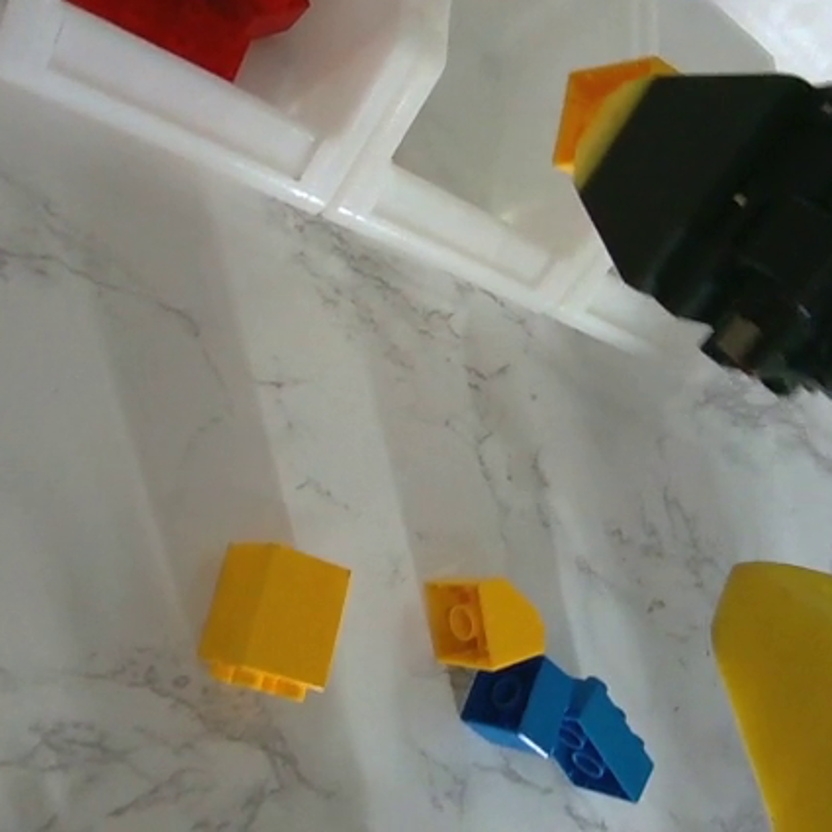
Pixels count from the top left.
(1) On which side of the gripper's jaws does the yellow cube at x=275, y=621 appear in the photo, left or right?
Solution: left
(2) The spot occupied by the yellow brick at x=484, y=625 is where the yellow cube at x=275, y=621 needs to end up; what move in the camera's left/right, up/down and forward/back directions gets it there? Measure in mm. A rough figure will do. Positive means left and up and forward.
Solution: [-75, -19, 49]
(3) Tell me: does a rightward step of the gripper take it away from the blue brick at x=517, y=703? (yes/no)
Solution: no
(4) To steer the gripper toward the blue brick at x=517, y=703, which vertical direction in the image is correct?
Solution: down
